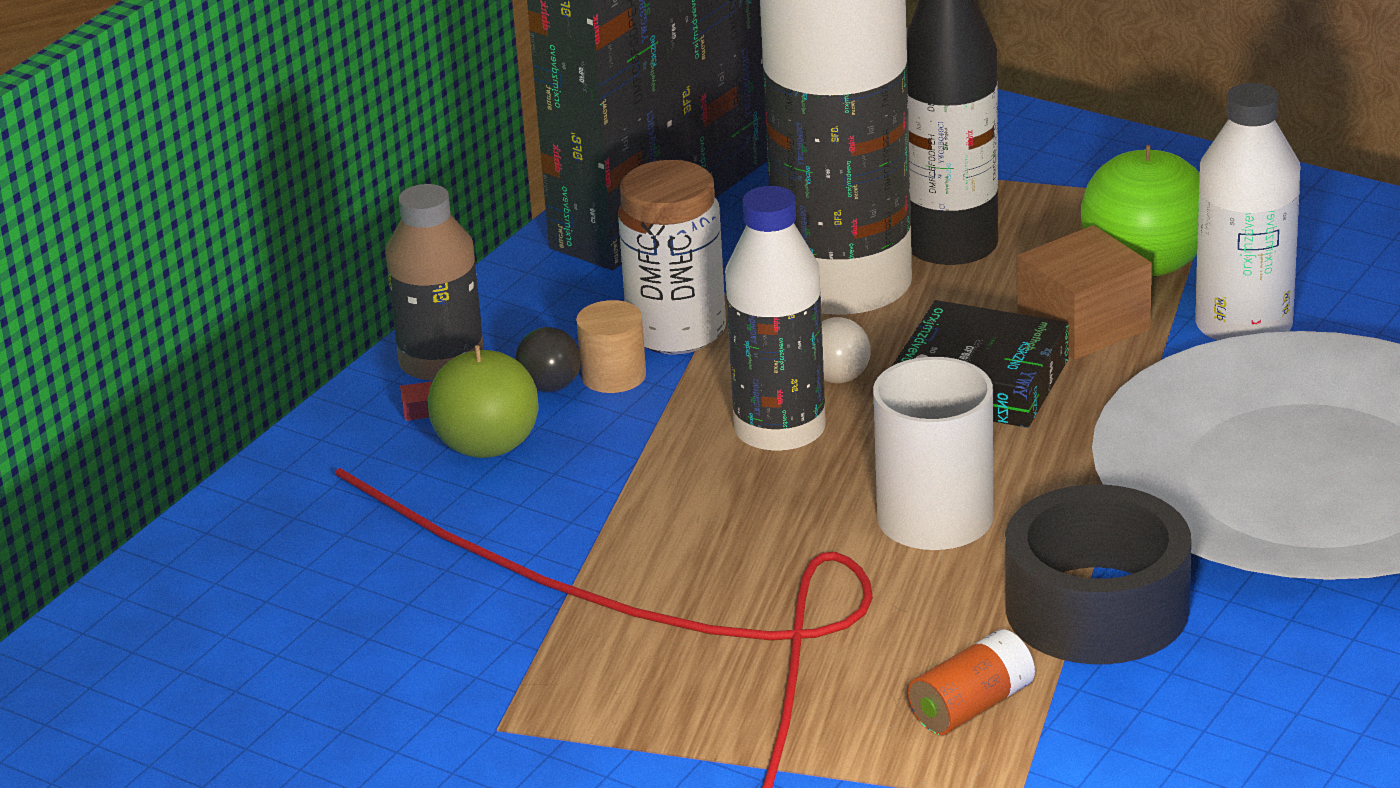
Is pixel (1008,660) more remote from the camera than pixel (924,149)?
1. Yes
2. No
2
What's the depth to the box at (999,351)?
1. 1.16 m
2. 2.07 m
2
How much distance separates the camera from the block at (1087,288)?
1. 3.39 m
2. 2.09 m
2
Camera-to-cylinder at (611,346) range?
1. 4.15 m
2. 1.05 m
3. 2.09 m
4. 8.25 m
3
